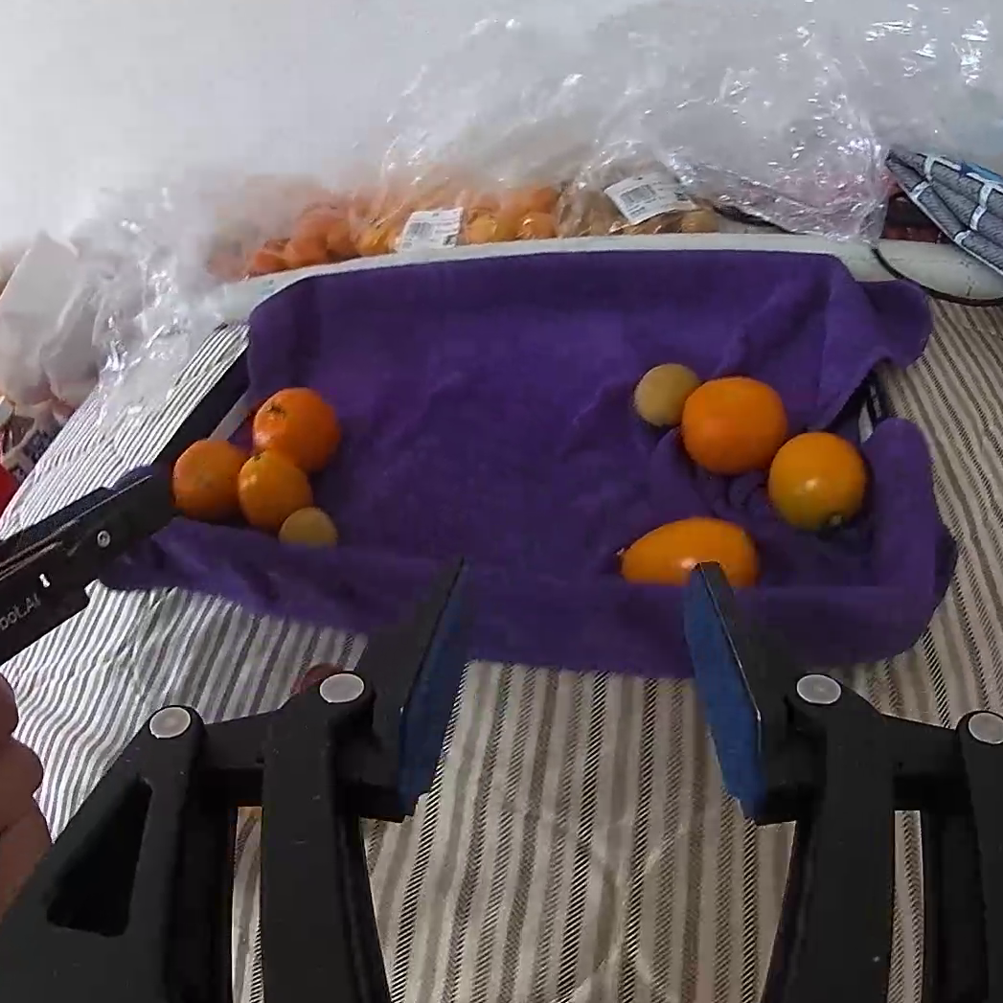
To fit around the larger orange at (735,428), the fingers should spread 0.040 m.
The range from the camera to the purple towel at (479,385) is 0.290 m.
The depth of the larger orange at (735,428) is 0.212 m.
